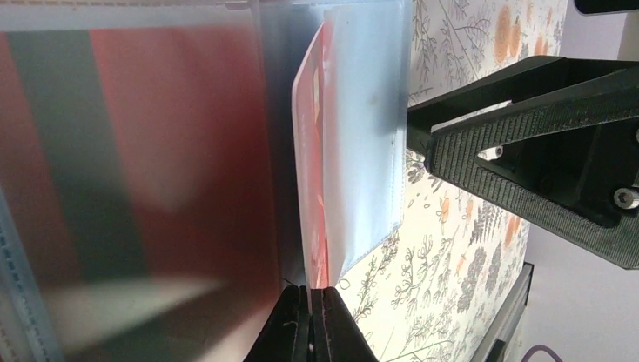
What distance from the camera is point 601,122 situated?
0.379ft

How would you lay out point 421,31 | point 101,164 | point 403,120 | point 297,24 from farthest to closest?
point 421,31
point 403,120
point 297,24
point 101,164

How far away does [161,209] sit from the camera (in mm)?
73

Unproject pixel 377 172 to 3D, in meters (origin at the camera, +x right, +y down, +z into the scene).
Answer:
(0.021, -0.003, 0.141)

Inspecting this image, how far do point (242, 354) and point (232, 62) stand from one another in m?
0.080

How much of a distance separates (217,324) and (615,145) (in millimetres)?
135

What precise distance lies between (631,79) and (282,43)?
4.17 inches

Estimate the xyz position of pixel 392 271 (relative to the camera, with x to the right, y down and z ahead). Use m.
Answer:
(0.037, 0.046, 0.196)

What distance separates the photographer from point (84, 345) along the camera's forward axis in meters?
0.068

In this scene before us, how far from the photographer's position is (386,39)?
0.120m

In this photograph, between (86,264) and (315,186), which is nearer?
(86,264)

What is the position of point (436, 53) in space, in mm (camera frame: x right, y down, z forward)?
(59, -64, 190)

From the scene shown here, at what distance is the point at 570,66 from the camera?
16.2 centimetres

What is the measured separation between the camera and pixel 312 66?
0.306 feet

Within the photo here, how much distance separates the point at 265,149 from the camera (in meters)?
0.092

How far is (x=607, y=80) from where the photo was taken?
120mm

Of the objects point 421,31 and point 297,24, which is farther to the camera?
point 421,31

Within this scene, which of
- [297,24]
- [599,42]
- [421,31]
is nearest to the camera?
[297,24]

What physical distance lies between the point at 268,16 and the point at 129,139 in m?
0.040

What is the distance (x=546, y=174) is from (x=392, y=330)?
0.371 ft

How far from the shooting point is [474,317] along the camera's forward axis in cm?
37.4

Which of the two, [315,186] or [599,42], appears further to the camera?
[599,42]

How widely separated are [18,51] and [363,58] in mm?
86
